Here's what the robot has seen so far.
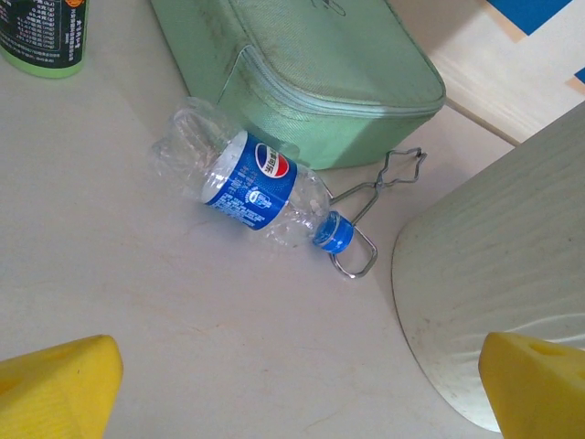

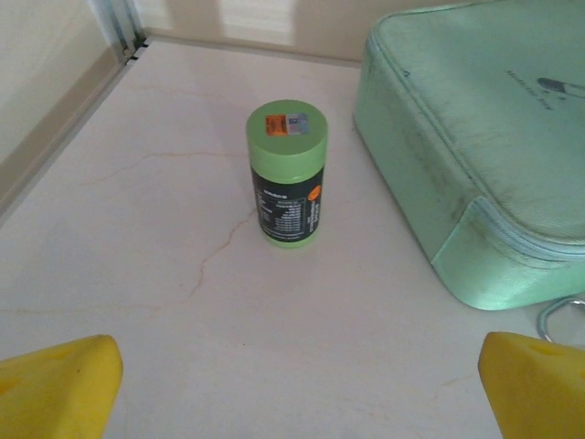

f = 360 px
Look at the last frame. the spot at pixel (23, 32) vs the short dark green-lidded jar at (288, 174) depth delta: 146 mm
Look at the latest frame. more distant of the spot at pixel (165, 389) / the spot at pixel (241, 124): the spot at pixel (241, 124)
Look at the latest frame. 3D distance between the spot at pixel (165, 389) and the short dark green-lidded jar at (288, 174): 159 mm
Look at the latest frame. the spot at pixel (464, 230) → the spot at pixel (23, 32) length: 449 mm
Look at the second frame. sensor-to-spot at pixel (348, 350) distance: 245 mm
